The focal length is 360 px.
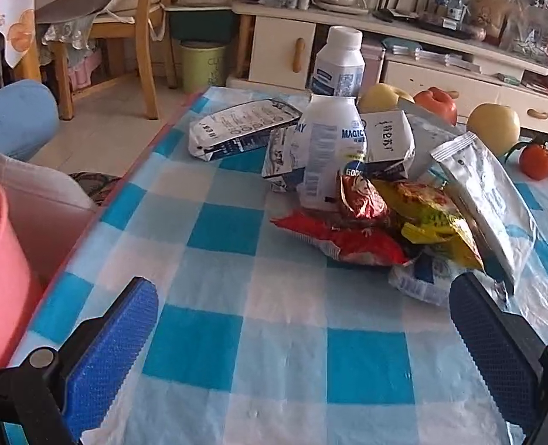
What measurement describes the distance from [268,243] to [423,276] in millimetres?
124

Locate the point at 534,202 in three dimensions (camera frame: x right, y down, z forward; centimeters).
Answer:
(32.6, -1.6, 36.9)

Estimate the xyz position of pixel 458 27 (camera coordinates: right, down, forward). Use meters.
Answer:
(0.793, -0.830, 1.244)

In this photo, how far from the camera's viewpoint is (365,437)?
0.584ft

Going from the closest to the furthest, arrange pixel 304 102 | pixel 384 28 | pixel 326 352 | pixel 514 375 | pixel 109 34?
1. pixel 514 375
2. pixel 326 352
3. pixel 304 102
4. pixel 109 34
5. pixel 384 28

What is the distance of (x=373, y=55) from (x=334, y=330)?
133.1cm

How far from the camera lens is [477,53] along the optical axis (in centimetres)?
125.3

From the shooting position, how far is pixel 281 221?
279mm

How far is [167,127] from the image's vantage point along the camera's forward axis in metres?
0.423

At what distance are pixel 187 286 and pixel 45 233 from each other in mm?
177

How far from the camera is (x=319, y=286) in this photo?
0.264 m

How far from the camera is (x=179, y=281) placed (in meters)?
0.256

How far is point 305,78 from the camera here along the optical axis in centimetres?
139.8

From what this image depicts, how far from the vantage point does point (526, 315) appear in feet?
0.796

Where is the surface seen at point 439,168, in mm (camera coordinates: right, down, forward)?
(138, -43, 277)

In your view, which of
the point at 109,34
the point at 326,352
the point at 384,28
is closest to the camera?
the point at 326,352

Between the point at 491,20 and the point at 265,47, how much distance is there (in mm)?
1089

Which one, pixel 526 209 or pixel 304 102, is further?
pixel 304 102

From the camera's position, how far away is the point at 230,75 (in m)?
1.468

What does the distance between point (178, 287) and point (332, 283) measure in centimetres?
11.3

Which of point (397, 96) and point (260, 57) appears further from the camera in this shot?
point (260, 57)

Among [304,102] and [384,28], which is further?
[384,28]

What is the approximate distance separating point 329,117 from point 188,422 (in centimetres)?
23.5
